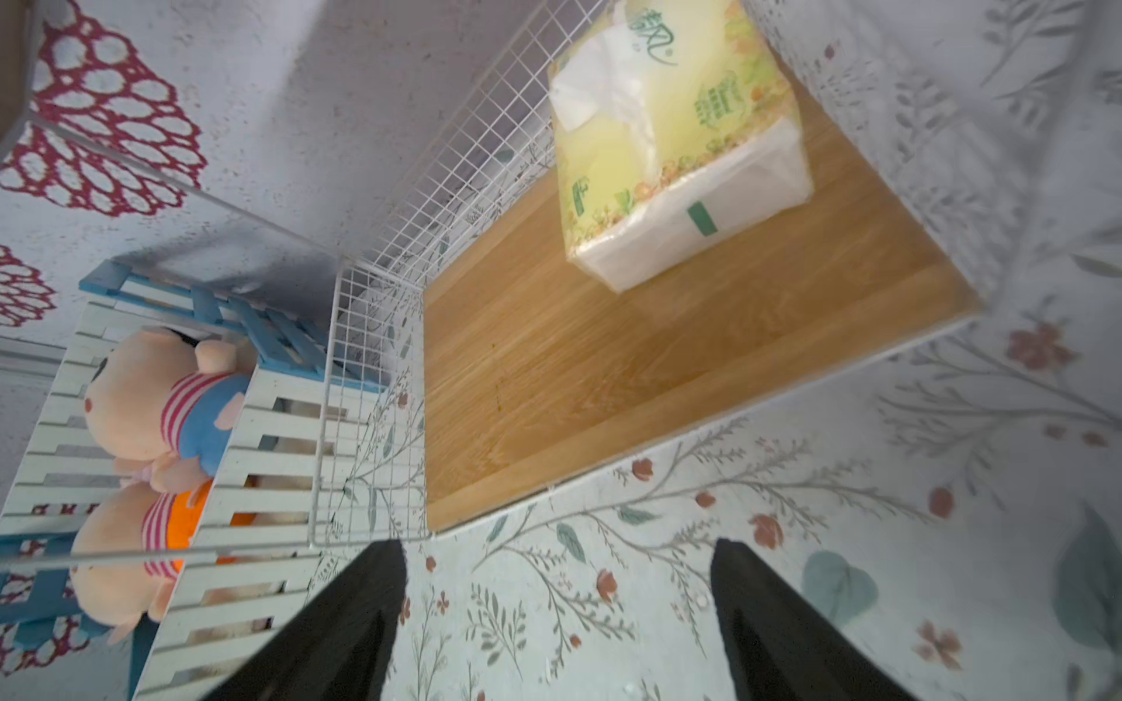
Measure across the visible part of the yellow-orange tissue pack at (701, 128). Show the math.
True span ≈ 9.4 cm
Opposite edges: (557, 157), (797, 109)
Span in pixels = sqrt((797 - 557)^2 + (157 - 109)^2) = 245 px
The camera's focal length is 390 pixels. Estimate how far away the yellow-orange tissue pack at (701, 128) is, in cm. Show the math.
Depth = focal length * true span / span in pixels = 390 * 9.4 / 245 = 15.0 cm
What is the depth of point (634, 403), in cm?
18.8
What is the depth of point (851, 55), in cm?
17.7
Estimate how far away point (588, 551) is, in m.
0.198
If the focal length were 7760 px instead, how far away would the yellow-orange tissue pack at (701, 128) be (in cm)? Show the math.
Depth = focal length * true span / span in pixels = 7760 * 9.4 / 245 = 297.7 cm
